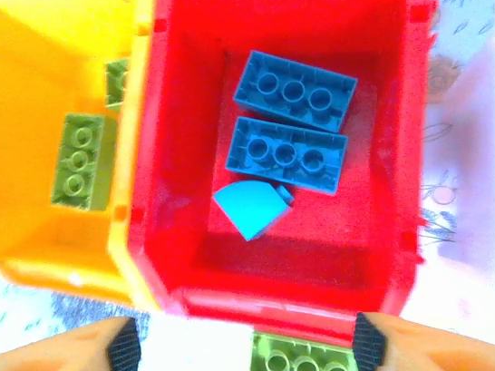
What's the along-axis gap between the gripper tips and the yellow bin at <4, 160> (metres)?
0.139 meters
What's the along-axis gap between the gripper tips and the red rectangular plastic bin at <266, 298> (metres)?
0.068 meters
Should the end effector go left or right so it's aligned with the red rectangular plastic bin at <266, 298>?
right
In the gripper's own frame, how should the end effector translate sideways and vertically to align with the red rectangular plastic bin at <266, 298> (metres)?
0.012 meters right; 0.049 meters down
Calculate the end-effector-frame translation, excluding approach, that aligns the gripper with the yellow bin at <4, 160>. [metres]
0.148 meters left; 0.000 meters up
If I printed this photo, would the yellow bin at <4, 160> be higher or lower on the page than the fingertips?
higher
